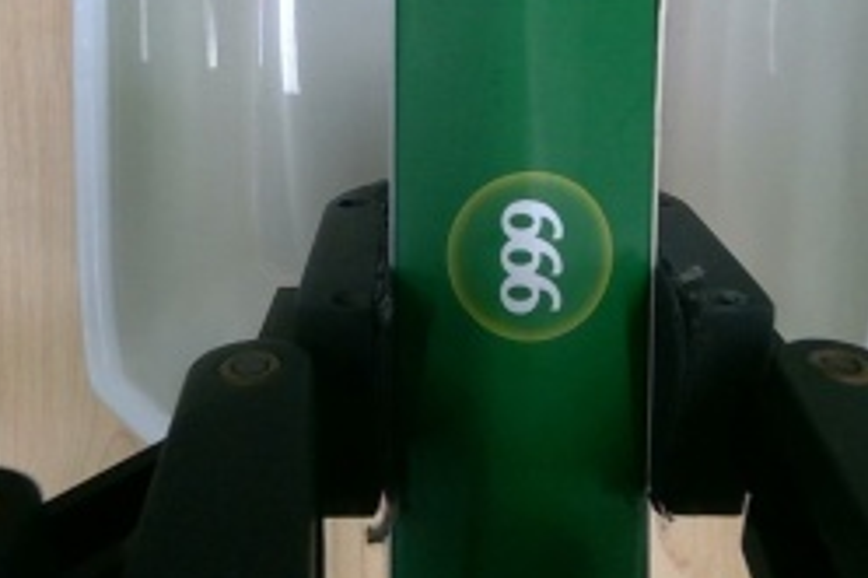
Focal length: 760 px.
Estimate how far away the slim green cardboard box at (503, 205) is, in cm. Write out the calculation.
True size ~ 2.8 cm
Edge pixels: (393, 204), (652, 208)
Size in pixels = sqrt((652 - 393)**2 + (208 - 204)**2) = 259 px
Distance from the camera = focal length * true size / size in pixels = 760 * 2.8 / 259 = 8.2 cm
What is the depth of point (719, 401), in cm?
7.8
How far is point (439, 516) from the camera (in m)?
0.084
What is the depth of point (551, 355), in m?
0.081
